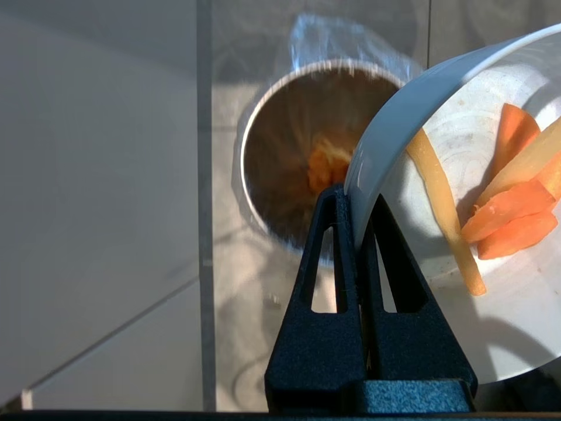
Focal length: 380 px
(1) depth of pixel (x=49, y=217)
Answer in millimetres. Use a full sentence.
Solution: Pixel (x=49, y=217) has a depth from the camera of 332 mm.
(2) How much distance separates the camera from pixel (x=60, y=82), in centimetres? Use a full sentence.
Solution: Pixel (x=60, y=82) is at a depth of 34.3 cm.
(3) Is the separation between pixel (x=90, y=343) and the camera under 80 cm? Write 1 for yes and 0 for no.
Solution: 1
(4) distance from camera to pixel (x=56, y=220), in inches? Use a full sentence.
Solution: Pixel (x=56, y=220) has a depth from the camera of 13.4 in.
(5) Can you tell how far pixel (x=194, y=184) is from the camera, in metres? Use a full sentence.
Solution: Relative to the camera, pixel (x=194, y=184) sits at a depth of 0.611 m.
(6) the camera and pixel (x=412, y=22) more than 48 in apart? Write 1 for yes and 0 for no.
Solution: 0
